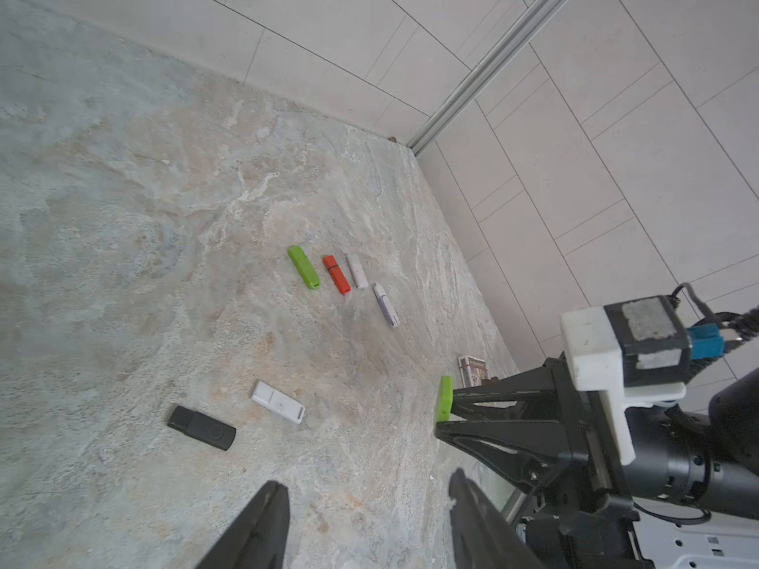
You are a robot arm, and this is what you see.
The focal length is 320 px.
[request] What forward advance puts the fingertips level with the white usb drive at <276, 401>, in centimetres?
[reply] about 18.5 cm
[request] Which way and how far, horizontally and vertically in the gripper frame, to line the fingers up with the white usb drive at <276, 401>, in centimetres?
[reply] left 9.4 cm, then down 13.7 cm
